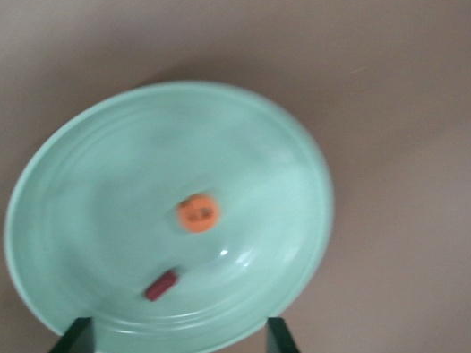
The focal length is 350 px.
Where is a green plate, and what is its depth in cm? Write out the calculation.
Pixel: (92, 204)
Opposite edges: (20, 296), (317, 147)
Span in the image = √((317 − 20)² + (296 − 147)²) = 332 px
Actual span ≈ 19.5 cm
Distance = focal length × actual span ÷ span in the image = 350 × 19.5 ÷ 332 = 20.6 cm
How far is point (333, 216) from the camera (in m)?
0.264
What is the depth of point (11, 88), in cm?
17.6
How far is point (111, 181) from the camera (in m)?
0.204
